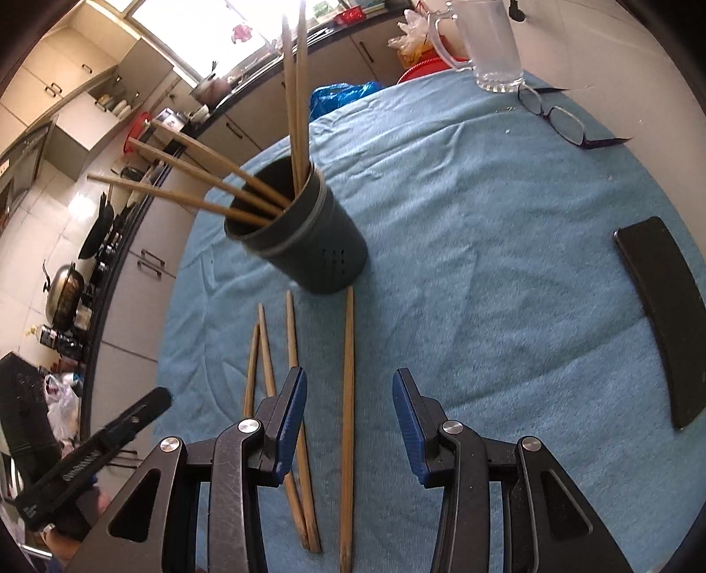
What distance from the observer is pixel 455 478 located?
57 millimetres

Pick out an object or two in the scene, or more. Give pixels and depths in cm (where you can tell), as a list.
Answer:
- blue towel (463, 220): 20.5 cm
- wok (63, 295)
- glass mug (490, 48)
- bright window (208, 27)
- holder (304, 238): 17.4 cm
- black counter (120, 255): 78.3 cm

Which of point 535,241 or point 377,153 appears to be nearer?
point 535,241

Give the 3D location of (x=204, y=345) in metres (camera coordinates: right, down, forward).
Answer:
(-0.180, 0.051, 0.304)

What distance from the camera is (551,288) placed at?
0.15m

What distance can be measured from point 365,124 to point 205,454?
0.42 meters

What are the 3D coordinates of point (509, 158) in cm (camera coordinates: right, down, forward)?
(15.9, -14.5, 20.4)

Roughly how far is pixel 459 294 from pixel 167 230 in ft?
4.21

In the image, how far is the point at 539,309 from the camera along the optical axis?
15.1cm

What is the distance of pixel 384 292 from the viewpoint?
21.5 cm

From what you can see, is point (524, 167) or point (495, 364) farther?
point (524, 167)

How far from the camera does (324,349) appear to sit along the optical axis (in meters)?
0.22

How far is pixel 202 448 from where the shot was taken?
70 millimetres

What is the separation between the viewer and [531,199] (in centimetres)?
18.0

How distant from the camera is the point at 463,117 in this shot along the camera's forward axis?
0.25 metres

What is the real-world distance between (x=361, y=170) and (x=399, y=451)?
289mm

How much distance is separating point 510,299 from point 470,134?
202 mm

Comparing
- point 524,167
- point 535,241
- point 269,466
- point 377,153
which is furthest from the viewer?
point 377,153
